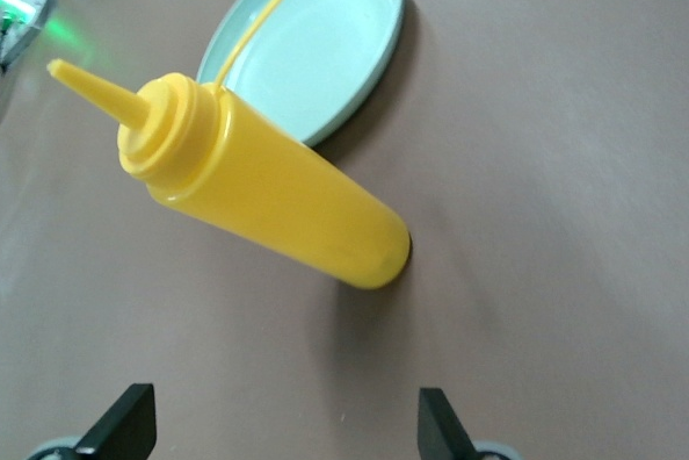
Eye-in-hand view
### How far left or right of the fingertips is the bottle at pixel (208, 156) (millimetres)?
left by 26

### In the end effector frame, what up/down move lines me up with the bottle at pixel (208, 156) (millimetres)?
up by 86

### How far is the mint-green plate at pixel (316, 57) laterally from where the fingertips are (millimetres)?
right by 9

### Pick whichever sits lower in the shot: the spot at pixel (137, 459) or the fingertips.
the spot at pixel (137, 459)

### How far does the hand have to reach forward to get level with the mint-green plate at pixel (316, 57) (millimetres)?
198

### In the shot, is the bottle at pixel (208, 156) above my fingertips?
yes

